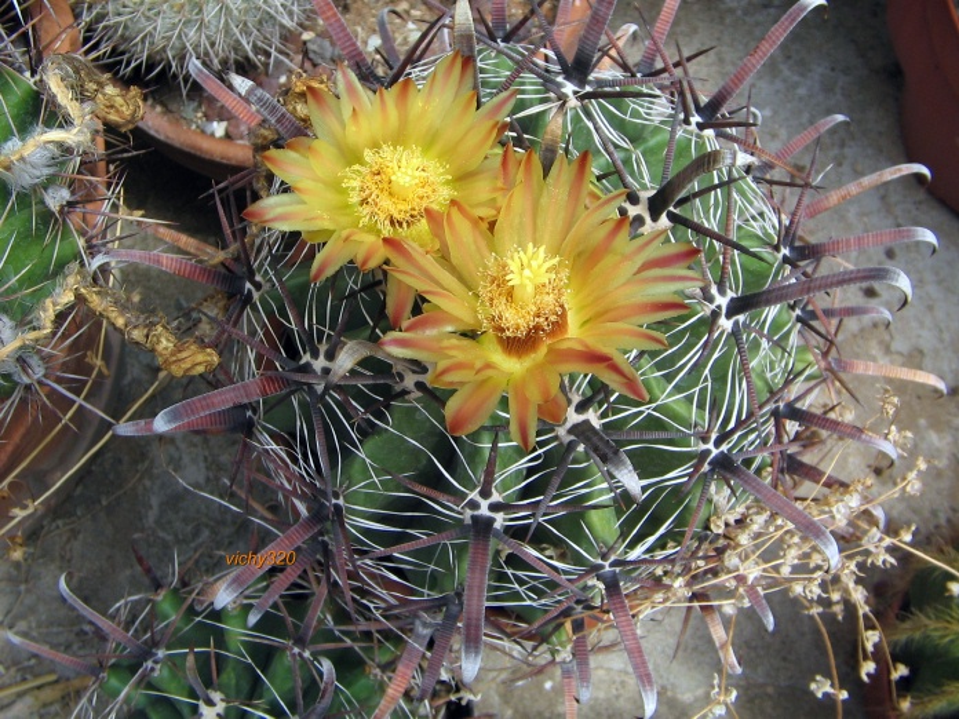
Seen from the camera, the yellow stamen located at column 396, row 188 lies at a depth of 28.1 centimeters.
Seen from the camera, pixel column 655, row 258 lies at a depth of 26.6 centimeters.
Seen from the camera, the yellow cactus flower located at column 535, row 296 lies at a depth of 26.7 centimeters.
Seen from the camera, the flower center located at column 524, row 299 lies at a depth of 26.7 centimeters.
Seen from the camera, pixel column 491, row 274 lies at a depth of 27.1 centimeters.
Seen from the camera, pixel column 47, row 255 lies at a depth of 36.3 centimeters.
